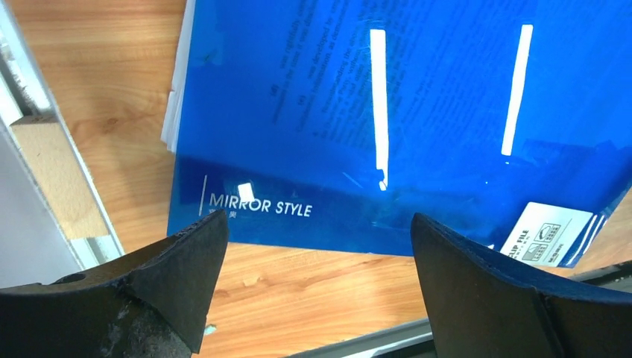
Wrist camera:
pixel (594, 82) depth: 195 mm
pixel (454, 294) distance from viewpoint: 101 mm
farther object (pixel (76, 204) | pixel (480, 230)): pixel (480, 230)
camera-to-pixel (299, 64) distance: 145 mm
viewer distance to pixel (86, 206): 186 mm
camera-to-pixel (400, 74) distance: 159 mm
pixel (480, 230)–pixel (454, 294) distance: 145 mm
